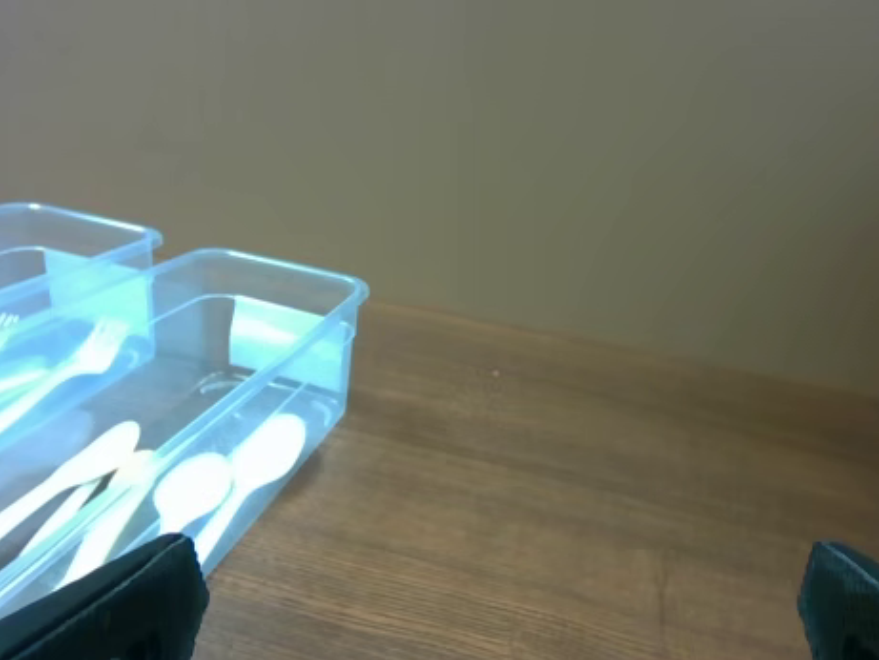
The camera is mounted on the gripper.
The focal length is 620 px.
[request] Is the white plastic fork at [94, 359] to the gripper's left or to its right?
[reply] Left
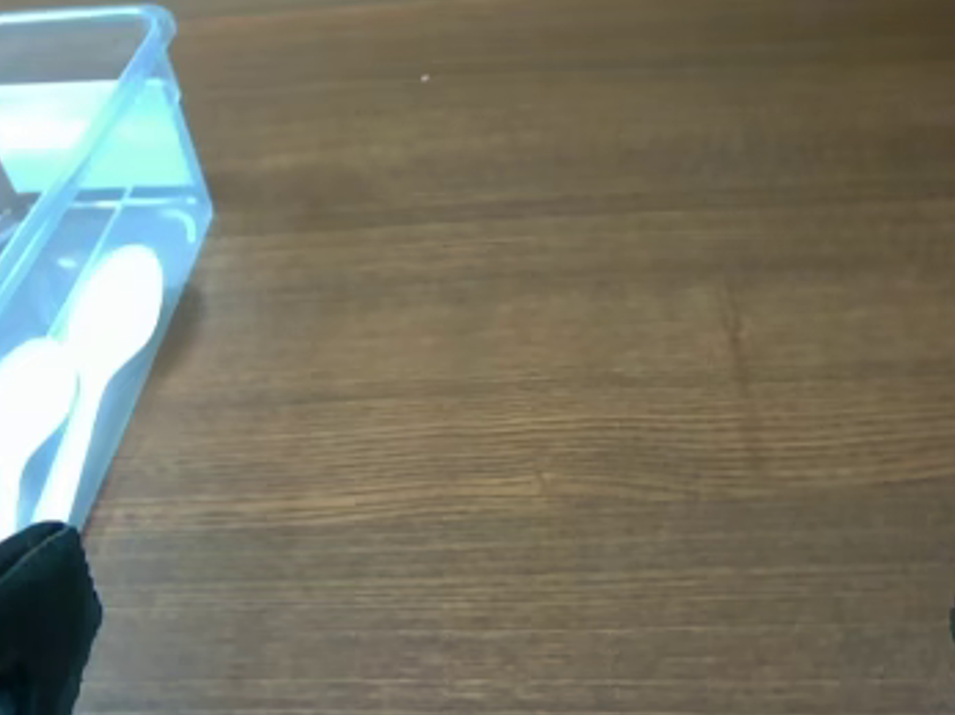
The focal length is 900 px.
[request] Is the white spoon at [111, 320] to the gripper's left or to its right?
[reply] Left
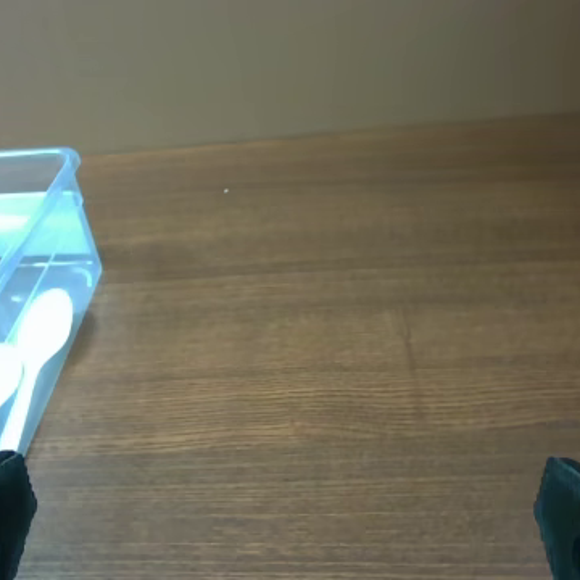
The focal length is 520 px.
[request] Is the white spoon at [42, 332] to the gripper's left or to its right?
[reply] Left
